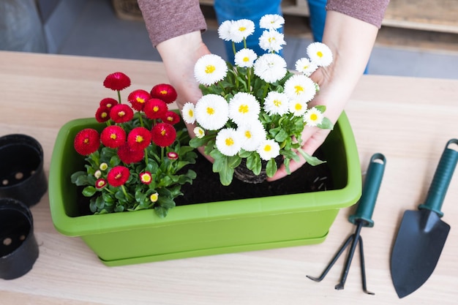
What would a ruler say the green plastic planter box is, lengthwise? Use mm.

376

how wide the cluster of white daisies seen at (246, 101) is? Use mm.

165

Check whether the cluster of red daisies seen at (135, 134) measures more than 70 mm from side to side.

yes

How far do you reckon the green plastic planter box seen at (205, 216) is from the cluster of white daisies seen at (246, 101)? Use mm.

149

